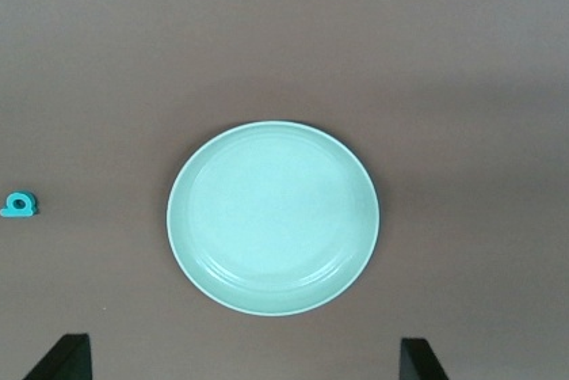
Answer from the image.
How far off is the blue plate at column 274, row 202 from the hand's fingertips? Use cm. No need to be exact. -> It measures 34 cm.
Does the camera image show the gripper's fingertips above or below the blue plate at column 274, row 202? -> In the camera image, the gripper's fingertips are below the blue plate at column 274, row 202.
